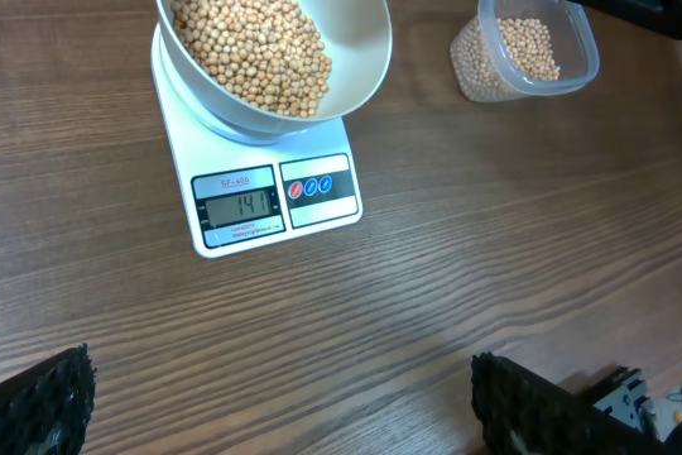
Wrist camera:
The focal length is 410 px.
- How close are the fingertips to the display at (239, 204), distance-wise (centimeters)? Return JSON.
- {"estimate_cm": 23.2}
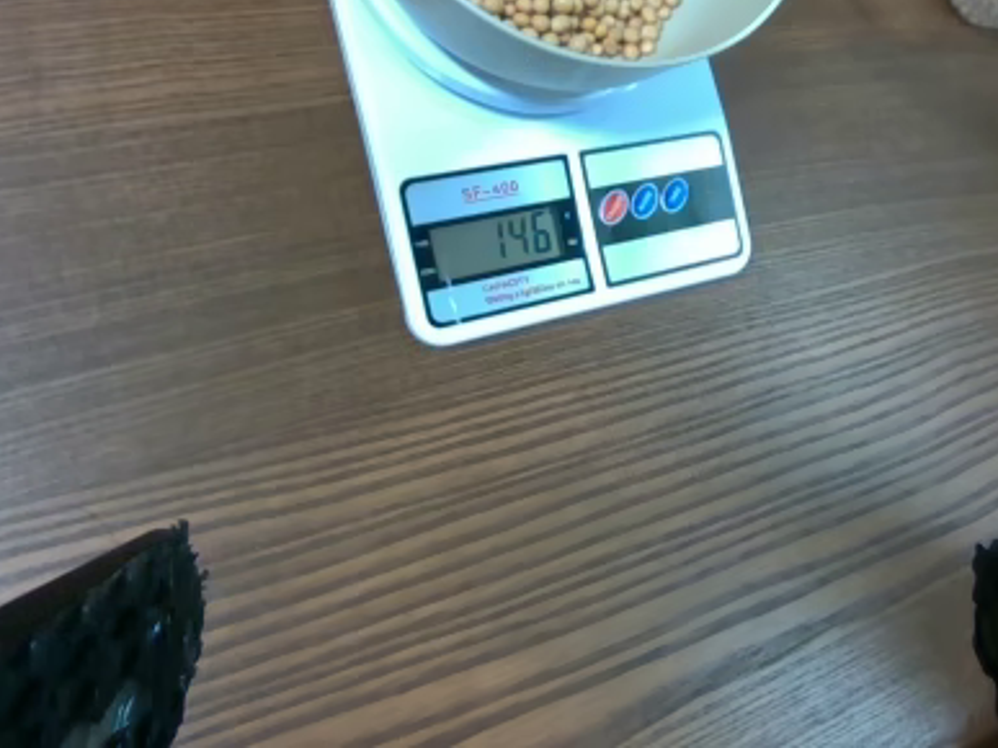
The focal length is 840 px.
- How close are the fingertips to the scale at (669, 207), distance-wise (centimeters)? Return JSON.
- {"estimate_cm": 26.2}
